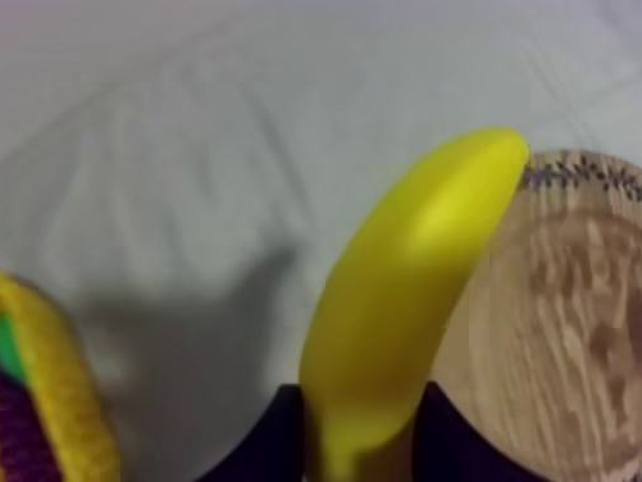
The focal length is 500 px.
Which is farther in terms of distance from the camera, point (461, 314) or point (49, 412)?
point (461, 314)

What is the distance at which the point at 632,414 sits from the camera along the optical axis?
345 mm

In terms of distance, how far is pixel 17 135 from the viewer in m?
0.47

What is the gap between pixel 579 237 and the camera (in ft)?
1.23

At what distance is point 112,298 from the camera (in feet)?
1.40

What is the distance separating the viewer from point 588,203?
379 mm

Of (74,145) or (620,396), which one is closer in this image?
(620,396)

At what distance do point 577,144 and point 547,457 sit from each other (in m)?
0.27

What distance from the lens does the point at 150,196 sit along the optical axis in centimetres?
43.0

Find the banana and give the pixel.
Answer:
(409,282)

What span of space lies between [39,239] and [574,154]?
0.52 metres

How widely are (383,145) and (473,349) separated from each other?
0.18 metres

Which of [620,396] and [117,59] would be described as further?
[117,59]

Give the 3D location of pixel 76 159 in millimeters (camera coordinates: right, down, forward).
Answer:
(-248, -82, 453)

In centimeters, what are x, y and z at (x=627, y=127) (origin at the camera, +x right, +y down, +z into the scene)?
(28.0, -10.6, 38.4)

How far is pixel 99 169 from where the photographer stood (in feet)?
1.46

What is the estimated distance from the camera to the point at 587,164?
0.38 m

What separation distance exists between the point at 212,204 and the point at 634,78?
41.6 cm
